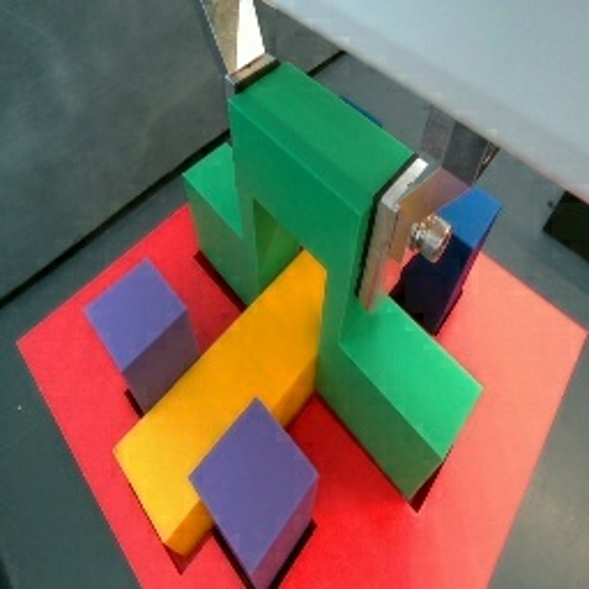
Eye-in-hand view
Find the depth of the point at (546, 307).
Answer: Roughly 21.2 centimeters.
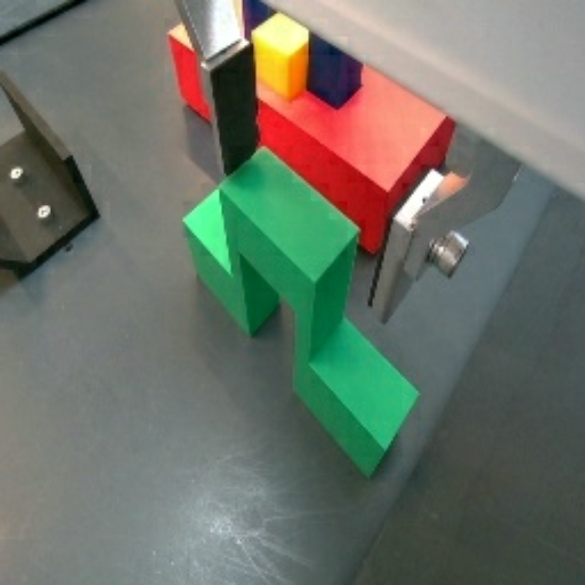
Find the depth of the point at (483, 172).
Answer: Roughly 8.7 centimeters.
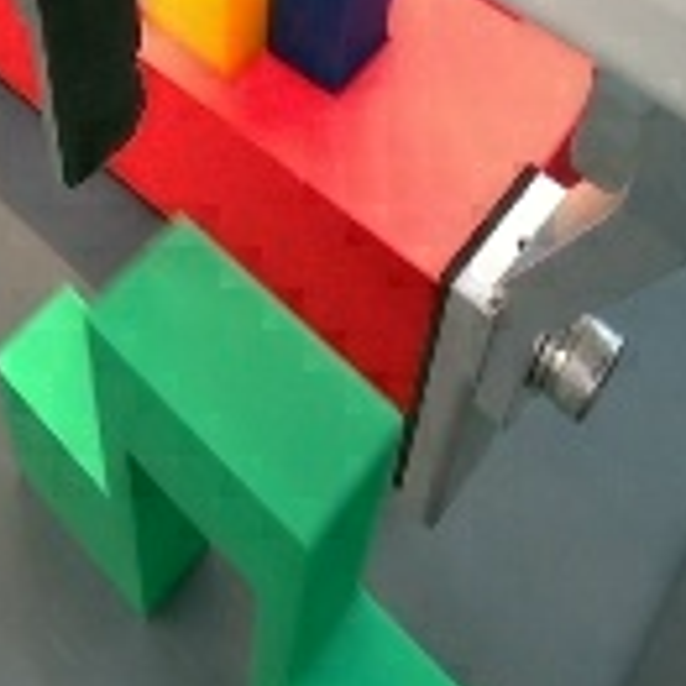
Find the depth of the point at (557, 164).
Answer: Roughly 28.9 centimeters.
